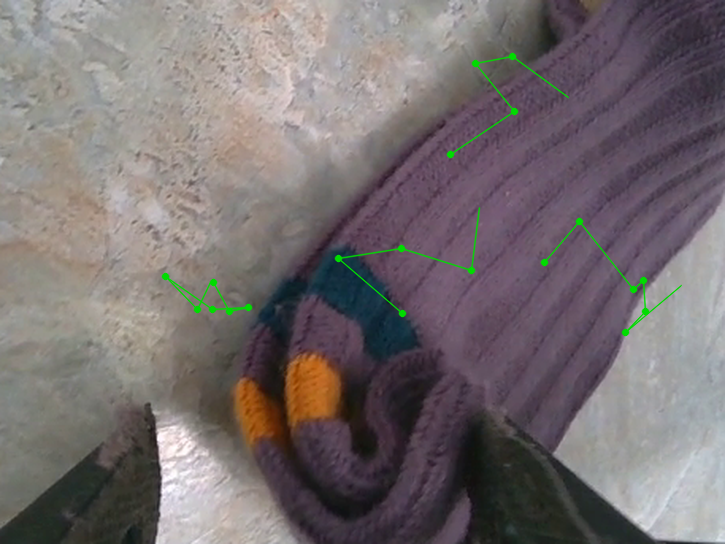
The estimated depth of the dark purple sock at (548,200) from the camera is 135 mm.
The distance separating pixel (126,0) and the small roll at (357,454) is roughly 74 mm.
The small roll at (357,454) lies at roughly 98 mm from the camera.
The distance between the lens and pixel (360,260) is 107 mm.
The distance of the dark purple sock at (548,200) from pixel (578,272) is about 22 mm.
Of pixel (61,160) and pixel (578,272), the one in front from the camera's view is pixel (61,160).
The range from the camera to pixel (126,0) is 81 mm.
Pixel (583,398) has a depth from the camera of 163 mm.
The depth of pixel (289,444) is 95 mm.
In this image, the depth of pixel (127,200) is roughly 87 mm.
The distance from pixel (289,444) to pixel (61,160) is 53 mm.
